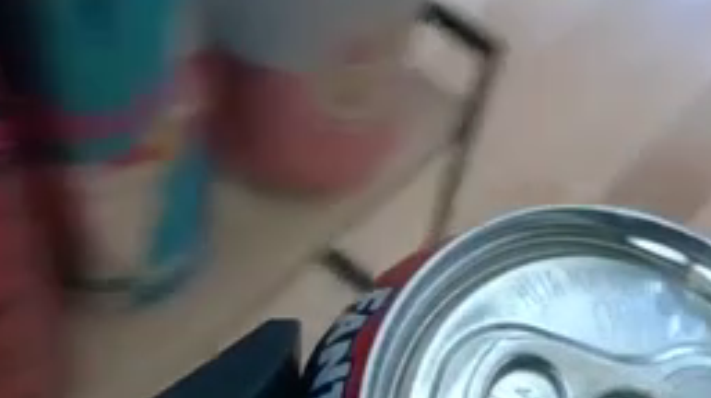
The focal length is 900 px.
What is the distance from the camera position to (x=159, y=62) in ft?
0.621

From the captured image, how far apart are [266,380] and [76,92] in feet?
0.372

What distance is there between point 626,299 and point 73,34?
4.81 inches

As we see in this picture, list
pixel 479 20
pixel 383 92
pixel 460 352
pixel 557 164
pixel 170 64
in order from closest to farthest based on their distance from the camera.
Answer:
pixel 460 352, pixel 170 64, pixel 383 92, pixel 557 164, pixel 479 20

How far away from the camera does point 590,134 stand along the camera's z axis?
20.62 inches

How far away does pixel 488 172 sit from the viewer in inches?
19.51

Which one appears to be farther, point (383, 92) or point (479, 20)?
point (479, 20)

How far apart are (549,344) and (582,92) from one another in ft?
1.576

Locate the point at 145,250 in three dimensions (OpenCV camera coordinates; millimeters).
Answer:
(-52, 13, 232)

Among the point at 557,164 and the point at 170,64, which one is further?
the point at 557,164

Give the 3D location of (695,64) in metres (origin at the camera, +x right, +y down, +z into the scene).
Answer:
(0.227, -0.089, 0.576)

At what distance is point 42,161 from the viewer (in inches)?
7.93

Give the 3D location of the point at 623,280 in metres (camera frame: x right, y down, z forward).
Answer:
(0.028, 0.009, 0.092)

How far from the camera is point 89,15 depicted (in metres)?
0.171

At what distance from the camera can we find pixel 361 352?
87mm

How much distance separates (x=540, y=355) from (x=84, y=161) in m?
0.139

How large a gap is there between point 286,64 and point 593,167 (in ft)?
1.030

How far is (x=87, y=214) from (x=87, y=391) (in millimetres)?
53

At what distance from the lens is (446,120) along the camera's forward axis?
0.314 m

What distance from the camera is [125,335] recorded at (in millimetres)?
250

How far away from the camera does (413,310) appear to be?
0.088 meters

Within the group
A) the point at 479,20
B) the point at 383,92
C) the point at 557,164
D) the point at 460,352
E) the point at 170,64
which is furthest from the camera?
the point at 479,20
